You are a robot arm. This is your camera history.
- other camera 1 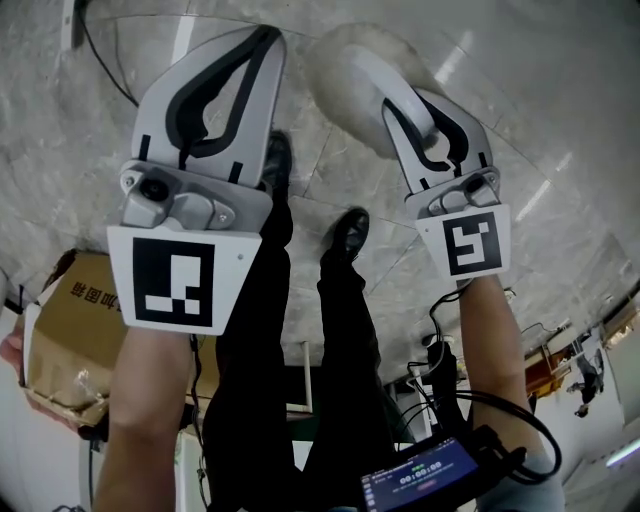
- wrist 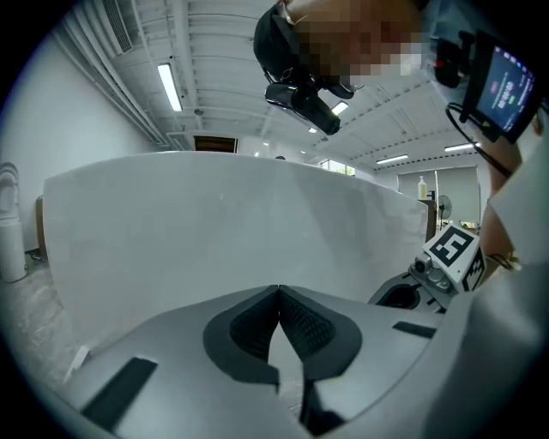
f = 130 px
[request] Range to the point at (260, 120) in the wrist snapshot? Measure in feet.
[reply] 9.3 feet
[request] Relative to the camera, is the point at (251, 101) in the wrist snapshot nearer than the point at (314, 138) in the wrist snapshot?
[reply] yes
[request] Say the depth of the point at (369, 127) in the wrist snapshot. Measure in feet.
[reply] 8.1 feet
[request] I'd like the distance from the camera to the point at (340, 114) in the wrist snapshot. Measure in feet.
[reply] 7.6 feet
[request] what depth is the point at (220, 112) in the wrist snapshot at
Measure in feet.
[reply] 8.0 feet
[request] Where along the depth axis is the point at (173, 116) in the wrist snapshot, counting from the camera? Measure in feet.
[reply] 6.8 feet
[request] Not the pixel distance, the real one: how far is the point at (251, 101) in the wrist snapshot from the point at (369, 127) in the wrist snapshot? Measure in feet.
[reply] 9.6 feet
